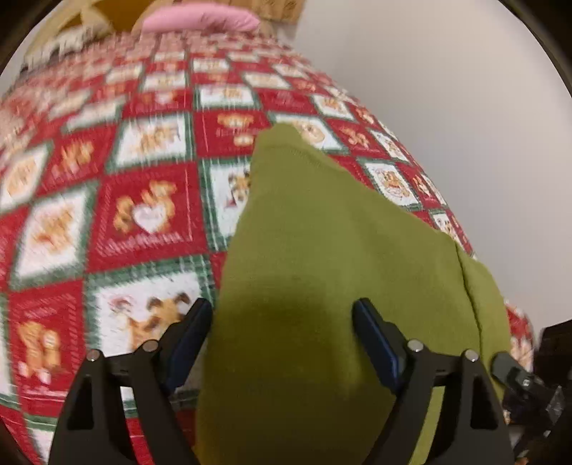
depth from camera for the point at (296,322)
Answer in inches. 4.0 inches
depth from camera for the point at (246,162)
Answer in inches. 7.6 inches
depth from camera for the point at (197,171)
Answer in inches. 6.8 inches
depth from camera for the point at (454,151)
Answer in inches. 31.6 inches
depth from camera for the point at (204,282)
Answer in inches. 5.1 inches
